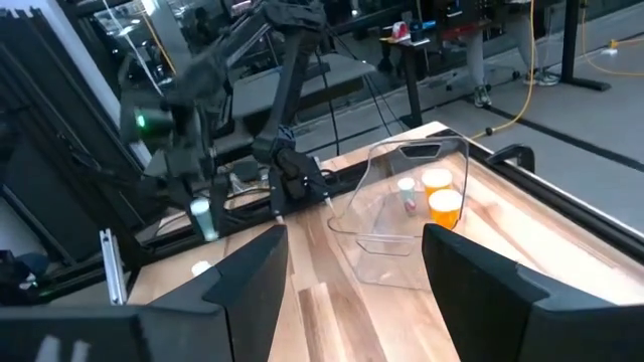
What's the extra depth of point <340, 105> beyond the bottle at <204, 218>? Around 3.16 meters deeper.
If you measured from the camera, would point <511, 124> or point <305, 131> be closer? Point <511, 124> is in front.
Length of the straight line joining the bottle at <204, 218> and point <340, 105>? Approximately 3.30 meters.
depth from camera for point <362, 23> Depth: 3.32 meters.
